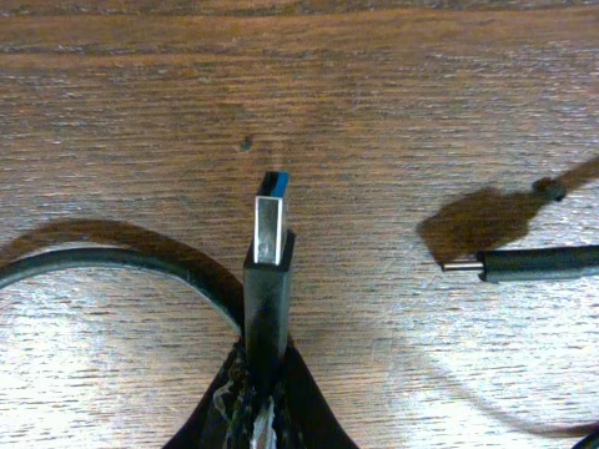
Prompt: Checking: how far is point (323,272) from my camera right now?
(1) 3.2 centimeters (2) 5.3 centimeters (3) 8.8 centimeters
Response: 3

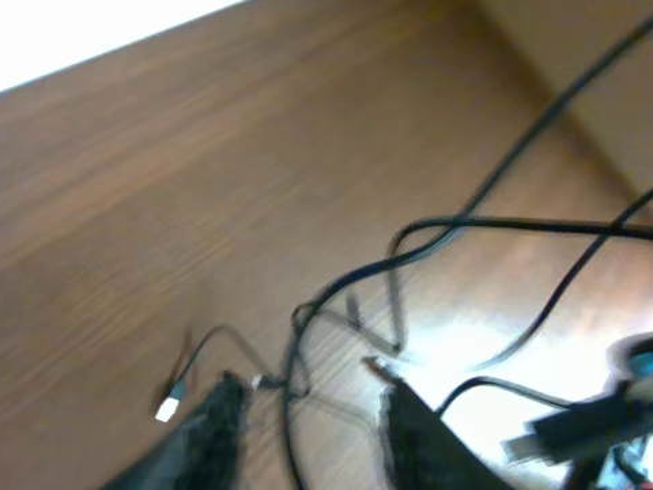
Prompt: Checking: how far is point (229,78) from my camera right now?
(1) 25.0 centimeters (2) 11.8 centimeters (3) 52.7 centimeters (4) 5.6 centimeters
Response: 3

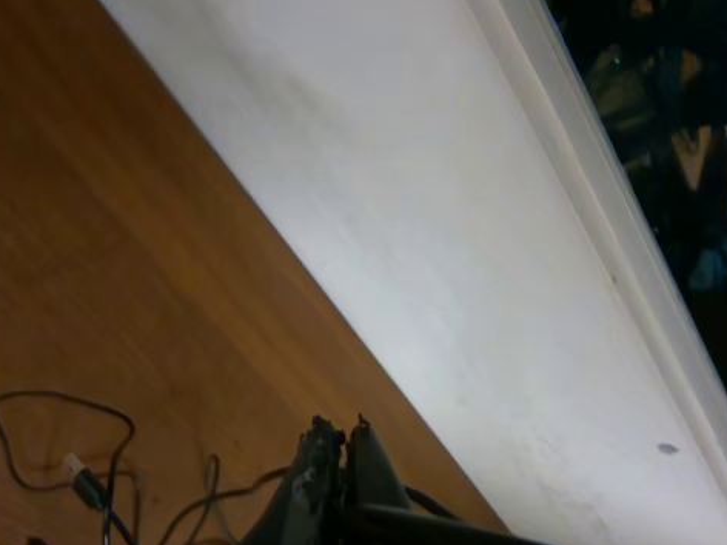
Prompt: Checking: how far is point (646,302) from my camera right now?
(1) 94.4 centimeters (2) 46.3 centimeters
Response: 2

